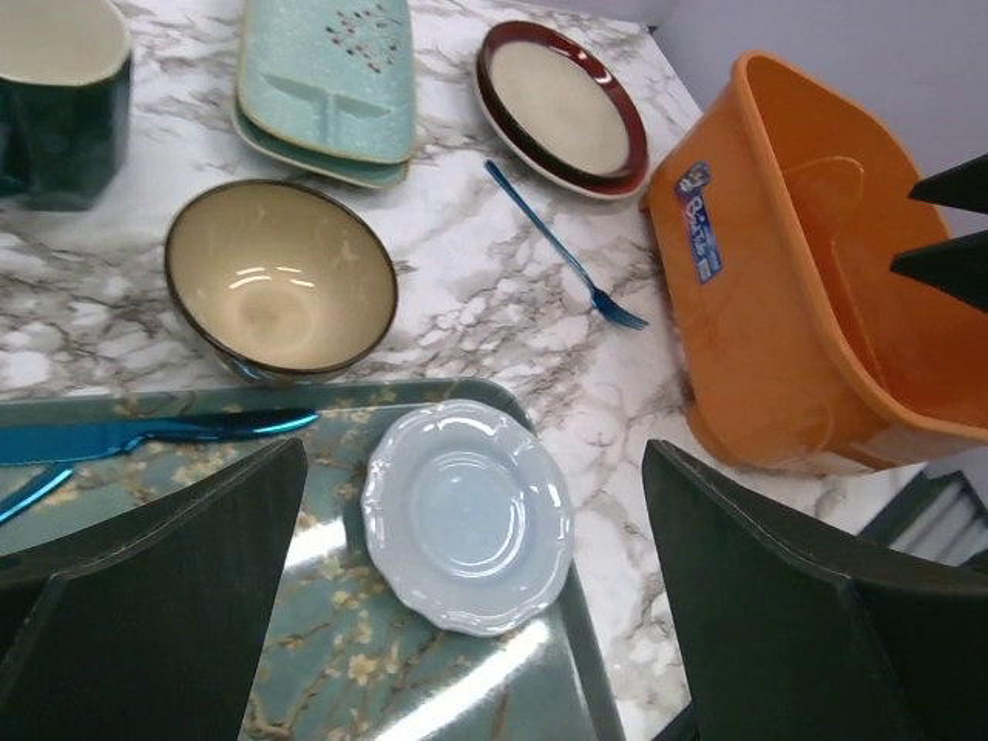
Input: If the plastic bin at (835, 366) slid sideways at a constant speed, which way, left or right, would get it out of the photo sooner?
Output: Right
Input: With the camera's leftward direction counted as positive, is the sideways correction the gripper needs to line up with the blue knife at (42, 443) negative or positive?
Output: Positive
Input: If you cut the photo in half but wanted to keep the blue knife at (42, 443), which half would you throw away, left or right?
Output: Right
